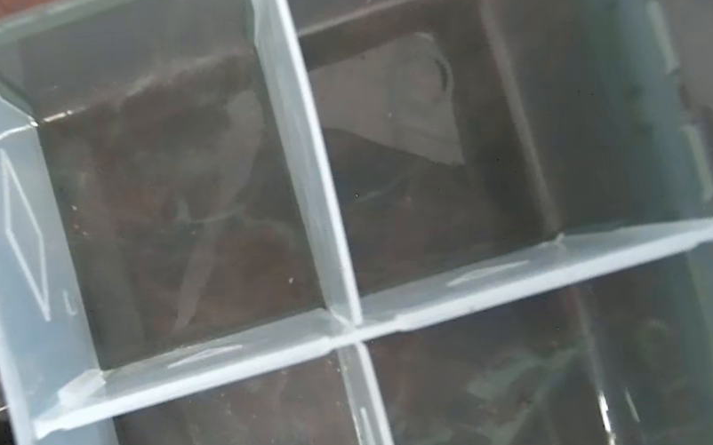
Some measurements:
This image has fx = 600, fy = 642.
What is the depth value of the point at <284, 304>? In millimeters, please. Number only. 161
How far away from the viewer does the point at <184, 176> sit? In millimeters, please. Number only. 159
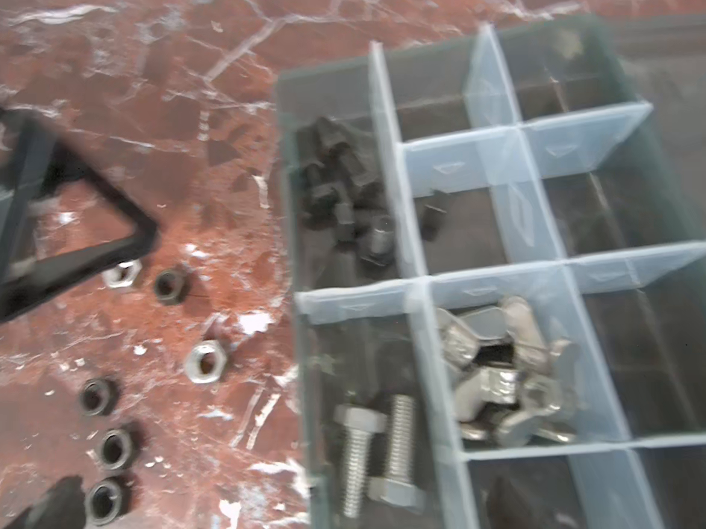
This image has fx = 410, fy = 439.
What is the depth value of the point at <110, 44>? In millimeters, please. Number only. 345
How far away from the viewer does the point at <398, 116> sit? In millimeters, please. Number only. 307
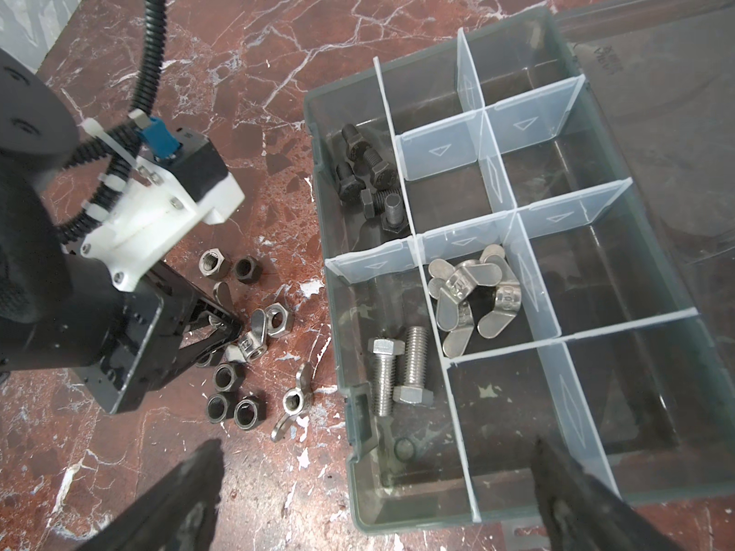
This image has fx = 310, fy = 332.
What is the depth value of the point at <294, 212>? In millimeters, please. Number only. 294
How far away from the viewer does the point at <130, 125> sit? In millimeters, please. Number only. 162
